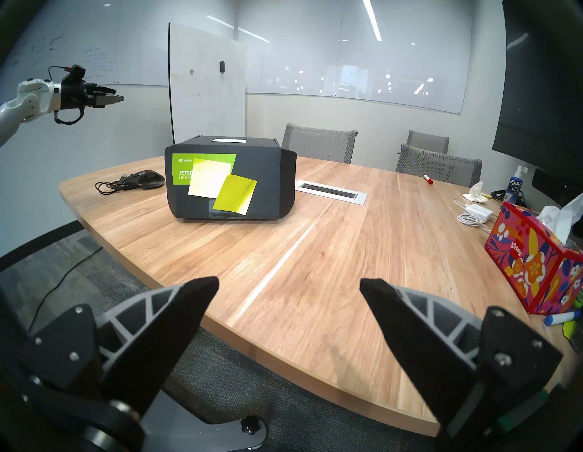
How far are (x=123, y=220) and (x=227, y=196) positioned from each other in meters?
0.24

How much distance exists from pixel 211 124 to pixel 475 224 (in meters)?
2.75

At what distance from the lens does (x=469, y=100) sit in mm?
2015

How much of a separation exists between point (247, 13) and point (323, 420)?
4.20m

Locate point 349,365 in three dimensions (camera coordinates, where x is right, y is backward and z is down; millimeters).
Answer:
(64, -215, 152)

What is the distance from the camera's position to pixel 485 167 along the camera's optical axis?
84.94 inches

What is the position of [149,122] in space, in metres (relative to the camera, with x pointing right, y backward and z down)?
(-1.465, -2.145, -1.025)

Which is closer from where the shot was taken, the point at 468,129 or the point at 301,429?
the point at 301,429

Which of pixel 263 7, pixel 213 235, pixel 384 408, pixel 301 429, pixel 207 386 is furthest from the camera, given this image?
pixel 263 7

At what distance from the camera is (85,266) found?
54.79 inches

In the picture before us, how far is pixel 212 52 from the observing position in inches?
88.02

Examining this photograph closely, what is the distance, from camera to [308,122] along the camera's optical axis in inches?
114.67

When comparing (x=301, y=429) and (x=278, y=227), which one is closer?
(x=278, y=227)

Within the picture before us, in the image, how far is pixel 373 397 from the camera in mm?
184

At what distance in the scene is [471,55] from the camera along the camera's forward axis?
181.6 cm

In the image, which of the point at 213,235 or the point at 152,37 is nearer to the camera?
the point at 213,235

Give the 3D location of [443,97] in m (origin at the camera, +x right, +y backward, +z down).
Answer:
(1.716, -2.136, -1.352)

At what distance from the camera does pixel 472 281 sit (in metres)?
0.35

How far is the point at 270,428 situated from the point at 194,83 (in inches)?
112.20

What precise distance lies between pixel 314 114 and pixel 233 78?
1.14 m

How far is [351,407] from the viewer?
0.19 metres

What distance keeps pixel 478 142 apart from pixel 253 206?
2.86 m

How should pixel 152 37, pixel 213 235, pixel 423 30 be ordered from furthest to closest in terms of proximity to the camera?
pixel 423 30, pixel 152 37, pixel 213 235
